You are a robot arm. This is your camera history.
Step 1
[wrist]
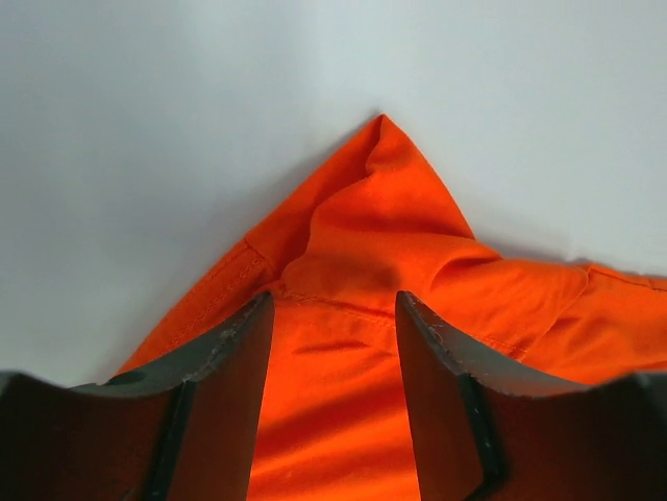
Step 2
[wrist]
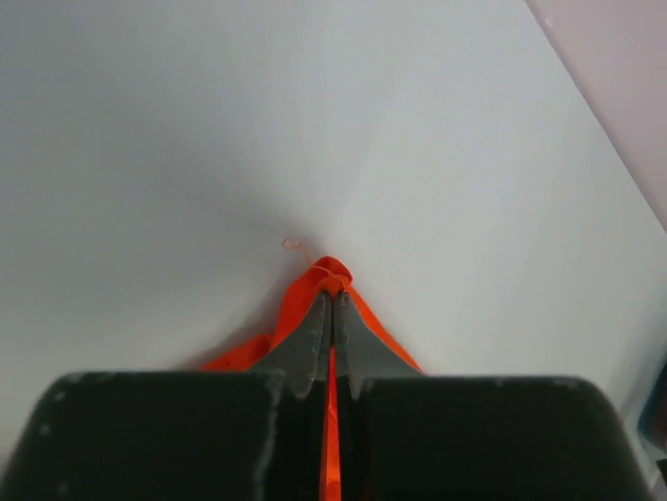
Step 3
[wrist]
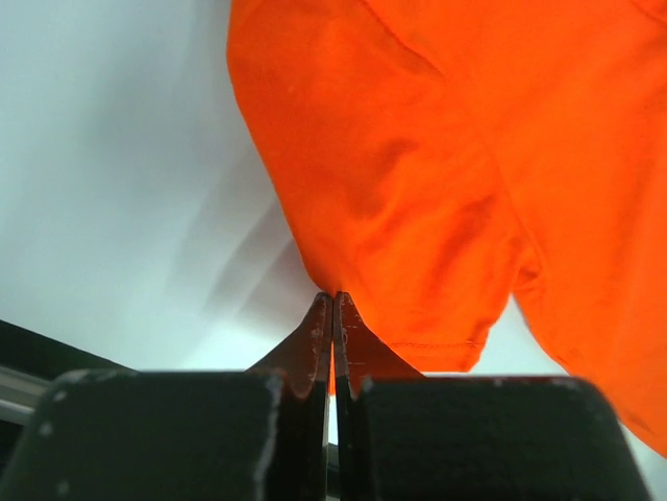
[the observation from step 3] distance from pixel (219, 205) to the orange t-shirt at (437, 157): 97 mm
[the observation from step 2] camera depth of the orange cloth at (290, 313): 154 mm
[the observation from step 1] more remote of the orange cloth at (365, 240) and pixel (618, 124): pixel (618, 124)
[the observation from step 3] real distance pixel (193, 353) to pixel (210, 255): 52 mm
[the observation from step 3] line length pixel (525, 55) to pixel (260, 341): 179 mm
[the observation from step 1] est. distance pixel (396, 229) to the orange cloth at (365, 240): 17 mm
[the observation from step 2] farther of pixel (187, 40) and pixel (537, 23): pixel (537, 23)
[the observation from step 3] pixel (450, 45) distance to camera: 163 mm
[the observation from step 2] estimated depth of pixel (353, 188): 162 mm
